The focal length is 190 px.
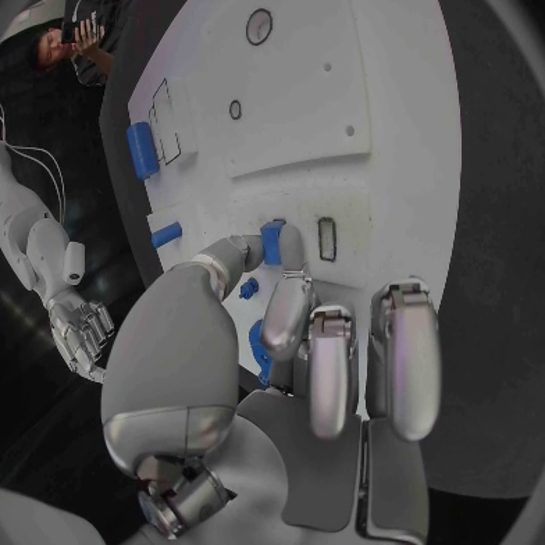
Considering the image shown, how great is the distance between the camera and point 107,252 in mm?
826

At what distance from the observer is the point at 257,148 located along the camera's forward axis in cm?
12.3

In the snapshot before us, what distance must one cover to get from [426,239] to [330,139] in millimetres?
71

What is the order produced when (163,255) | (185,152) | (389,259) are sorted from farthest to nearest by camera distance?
(163,255) → (185,152) → (389,259)

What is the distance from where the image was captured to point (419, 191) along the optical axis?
0.082 metres

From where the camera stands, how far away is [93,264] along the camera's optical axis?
0.756 meters

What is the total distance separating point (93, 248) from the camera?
2.440 feet

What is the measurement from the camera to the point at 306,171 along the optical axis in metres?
0.118

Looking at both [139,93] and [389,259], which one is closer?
[389,259]

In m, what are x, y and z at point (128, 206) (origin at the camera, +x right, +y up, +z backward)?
(-0.349, 0.135, -0.372)

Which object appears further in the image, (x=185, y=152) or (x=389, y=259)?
(x=185, y=152)

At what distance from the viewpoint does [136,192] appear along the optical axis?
1.019 ft

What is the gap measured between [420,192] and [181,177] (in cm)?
22.8

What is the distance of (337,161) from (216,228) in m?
0.135

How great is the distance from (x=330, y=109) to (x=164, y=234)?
0.196m

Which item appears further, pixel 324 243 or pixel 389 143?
pixel 324 243

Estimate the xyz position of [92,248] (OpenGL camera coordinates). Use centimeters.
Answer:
(-96.9, 12.1, -73.6)

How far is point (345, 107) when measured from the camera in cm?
8.3

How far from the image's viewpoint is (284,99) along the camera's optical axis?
99mm

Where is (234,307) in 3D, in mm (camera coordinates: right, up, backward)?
(-48, -36, -235)

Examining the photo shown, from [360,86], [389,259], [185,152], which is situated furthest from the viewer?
[185,152]

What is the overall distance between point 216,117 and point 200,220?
0.326ft

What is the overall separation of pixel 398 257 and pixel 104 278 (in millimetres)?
1272
